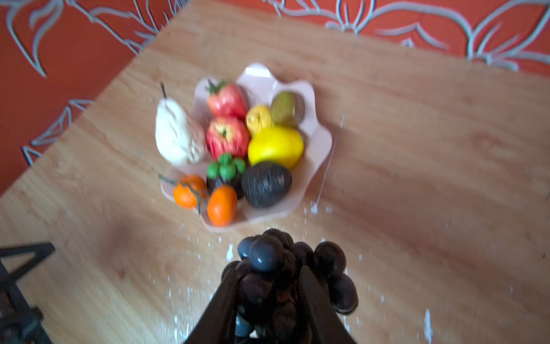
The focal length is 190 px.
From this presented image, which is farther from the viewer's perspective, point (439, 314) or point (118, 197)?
point (118, 197)

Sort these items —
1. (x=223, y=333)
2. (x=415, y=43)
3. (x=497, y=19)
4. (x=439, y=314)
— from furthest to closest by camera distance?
(x=415, y=43)
(x=497, y=19)
(x=439, y=314)
(x=223, y=333)

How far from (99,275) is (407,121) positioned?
0.554 metres

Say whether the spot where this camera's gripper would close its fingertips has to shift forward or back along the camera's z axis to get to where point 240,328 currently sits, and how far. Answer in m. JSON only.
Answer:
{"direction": "back", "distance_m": 0.019}

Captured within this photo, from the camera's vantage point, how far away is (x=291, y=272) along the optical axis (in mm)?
85

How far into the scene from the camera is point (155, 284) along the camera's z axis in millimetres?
288

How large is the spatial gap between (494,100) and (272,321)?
463 millimetres

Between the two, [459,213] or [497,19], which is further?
[497,19]

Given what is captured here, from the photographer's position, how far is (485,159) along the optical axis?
0.922 feet

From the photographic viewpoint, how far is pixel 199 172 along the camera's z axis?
0.304m

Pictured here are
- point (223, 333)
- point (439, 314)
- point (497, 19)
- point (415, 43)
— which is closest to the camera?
point (223, 333)

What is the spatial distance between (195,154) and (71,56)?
44.9 cm

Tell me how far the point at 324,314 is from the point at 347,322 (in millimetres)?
229

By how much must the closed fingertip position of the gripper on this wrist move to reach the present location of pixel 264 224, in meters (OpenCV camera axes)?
(-0.008, 0.031, 0.202)

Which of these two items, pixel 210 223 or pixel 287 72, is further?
pixel 287 72

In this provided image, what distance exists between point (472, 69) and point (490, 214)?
245mm

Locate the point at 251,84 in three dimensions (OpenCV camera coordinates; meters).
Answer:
(-0.031, -0.137, 0.341)

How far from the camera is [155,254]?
0.305m

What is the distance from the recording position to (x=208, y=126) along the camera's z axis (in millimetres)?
318

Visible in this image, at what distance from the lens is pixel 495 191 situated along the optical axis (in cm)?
26.4

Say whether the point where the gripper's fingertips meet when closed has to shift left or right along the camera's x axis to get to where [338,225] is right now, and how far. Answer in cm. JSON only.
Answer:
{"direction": "right", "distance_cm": 10.0}

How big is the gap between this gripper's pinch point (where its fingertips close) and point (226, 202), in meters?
0.138

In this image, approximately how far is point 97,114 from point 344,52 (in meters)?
0.569

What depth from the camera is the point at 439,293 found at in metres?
0.233

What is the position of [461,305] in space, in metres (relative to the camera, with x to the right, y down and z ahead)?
(0.226, 0.151, 0.226)

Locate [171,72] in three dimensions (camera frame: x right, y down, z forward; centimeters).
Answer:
(-23.4, -21.2, 46.2)

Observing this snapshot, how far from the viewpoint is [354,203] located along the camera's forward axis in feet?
0.942
